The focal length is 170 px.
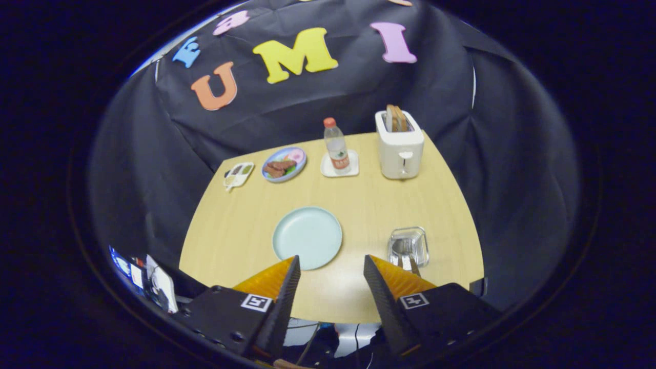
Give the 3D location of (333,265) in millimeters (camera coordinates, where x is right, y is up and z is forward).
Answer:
(1, -225, 380)

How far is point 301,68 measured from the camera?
0.53m

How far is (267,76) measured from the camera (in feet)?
1.80

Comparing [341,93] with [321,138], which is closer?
[341,93]

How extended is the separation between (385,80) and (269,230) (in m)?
0.84

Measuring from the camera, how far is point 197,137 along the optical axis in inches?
30.77

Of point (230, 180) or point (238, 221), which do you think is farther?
point (230, 180)

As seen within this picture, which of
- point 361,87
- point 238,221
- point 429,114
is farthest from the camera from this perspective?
point 429,114

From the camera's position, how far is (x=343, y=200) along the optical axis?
0.51 m

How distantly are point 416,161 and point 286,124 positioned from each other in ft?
2.18

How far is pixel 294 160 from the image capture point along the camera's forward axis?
2.197 ft

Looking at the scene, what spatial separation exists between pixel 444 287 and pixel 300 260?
403 millimetres

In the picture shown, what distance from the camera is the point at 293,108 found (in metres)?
0.70

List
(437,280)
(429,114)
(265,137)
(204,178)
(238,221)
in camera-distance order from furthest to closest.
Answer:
(204,178) → (265,137) → (429,114) → (238,221) → (437,280)

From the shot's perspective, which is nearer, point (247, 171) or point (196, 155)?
point (247, 171)

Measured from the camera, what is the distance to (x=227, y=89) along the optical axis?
56.9 centimetres

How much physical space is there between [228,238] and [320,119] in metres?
0.73

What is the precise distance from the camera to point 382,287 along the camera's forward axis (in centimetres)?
8.7

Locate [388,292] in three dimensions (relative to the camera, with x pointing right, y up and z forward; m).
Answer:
(0.034, -0.074, 0.078)

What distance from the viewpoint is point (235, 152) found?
0.92 m

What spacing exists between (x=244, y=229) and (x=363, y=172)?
0.48 m

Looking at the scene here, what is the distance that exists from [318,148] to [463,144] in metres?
0.86

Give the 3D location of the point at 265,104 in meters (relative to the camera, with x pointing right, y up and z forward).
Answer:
(-0.341, 0.483, 0.679)
